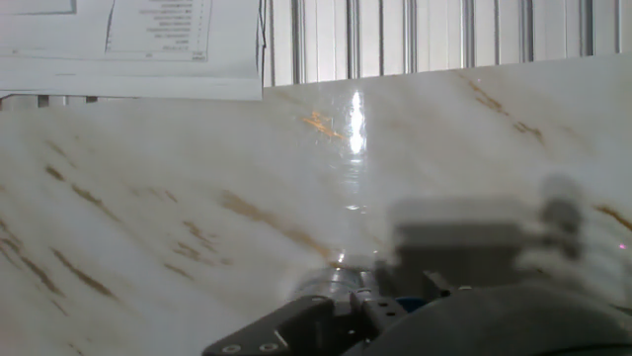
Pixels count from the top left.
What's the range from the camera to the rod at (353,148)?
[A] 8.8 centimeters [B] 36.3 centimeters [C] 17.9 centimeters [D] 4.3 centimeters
B
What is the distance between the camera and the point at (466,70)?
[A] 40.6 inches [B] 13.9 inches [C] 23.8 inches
B
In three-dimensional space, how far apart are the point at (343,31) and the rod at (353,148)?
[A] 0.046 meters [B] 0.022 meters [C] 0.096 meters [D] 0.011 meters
C
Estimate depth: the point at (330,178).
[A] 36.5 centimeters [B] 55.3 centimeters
A
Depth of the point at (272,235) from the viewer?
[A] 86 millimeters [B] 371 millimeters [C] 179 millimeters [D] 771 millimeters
B
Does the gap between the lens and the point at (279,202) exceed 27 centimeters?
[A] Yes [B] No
A
